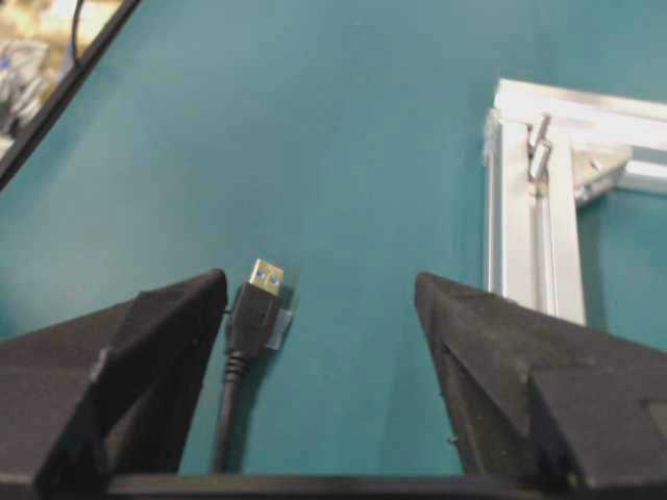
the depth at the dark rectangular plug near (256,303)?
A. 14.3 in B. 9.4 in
B

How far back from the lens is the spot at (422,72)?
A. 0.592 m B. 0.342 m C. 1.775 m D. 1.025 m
B

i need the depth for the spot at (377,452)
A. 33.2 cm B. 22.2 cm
B

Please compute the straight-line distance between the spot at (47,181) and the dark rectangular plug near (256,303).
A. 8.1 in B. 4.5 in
B

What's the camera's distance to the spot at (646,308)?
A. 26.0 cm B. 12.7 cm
A

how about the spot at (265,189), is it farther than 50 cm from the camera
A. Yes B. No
B

